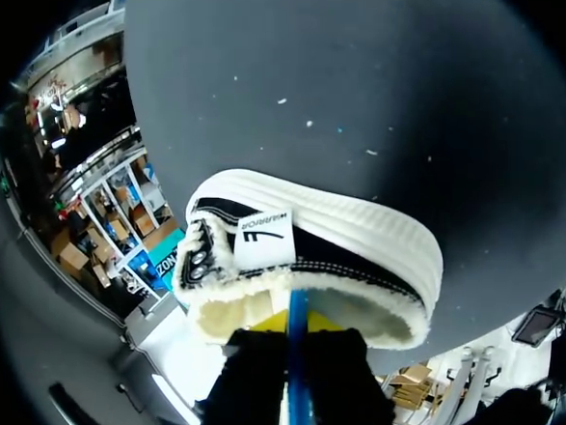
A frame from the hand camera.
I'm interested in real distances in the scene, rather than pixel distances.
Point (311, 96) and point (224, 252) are 111 millimeters apart.
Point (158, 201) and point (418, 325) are 2862 millimeters apart.
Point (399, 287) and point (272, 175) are 118 millimeters apart.
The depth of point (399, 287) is 75 millimeters.
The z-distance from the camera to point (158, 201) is 2340 millimeters.
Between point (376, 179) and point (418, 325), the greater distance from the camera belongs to point (376, 179).
